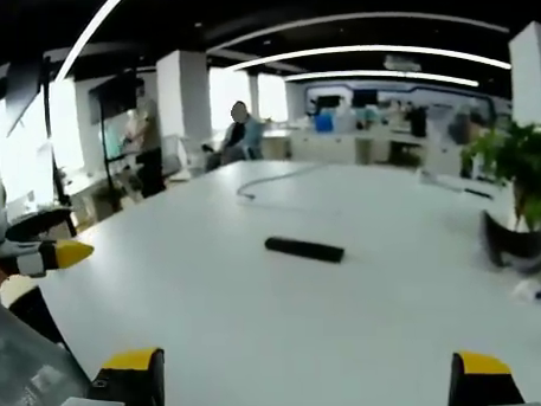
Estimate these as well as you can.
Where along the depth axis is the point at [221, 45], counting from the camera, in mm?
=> 3991
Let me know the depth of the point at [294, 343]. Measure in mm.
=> 252
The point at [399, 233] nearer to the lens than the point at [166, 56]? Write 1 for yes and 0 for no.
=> 1
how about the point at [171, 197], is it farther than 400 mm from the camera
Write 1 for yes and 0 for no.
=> 1
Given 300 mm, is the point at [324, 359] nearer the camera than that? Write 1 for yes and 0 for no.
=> 1
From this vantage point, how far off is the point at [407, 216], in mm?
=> 537
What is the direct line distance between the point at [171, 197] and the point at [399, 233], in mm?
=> 785
